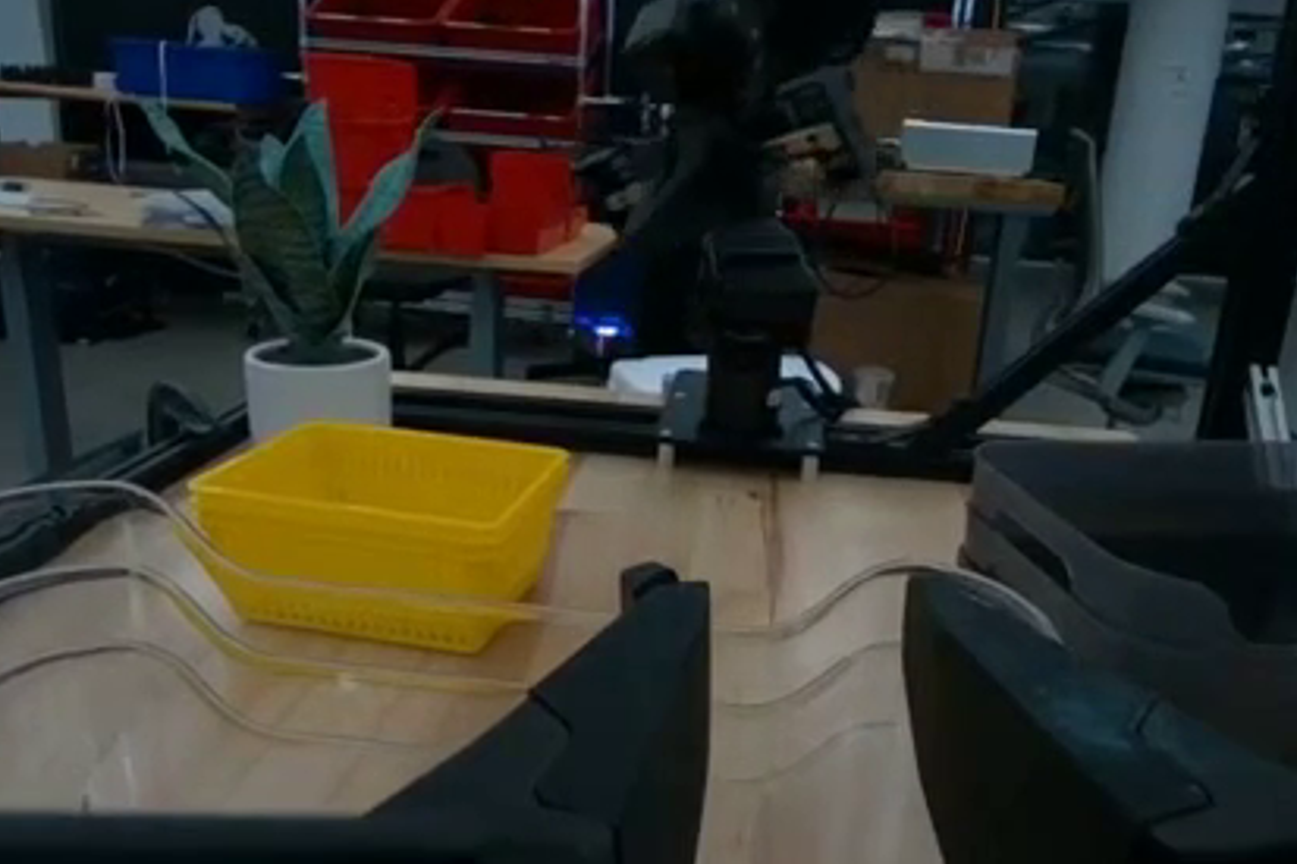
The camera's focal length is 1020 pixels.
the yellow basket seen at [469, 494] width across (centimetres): 16.5
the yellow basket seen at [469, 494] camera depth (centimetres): 57.1
